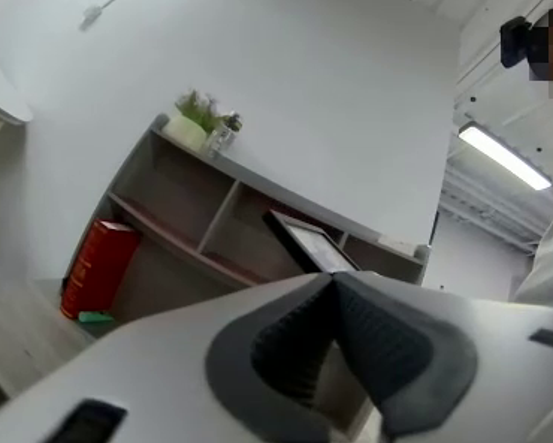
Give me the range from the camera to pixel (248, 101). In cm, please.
approximately 73 centimetres

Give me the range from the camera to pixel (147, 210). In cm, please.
approximately 67 centimetres

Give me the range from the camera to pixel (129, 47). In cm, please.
approximately 73 centimetres

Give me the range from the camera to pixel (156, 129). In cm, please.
approximately 57 centimetres

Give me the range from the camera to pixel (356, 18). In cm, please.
approximately 80 centimetres

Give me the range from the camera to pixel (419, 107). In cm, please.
approximately 76 centimetres

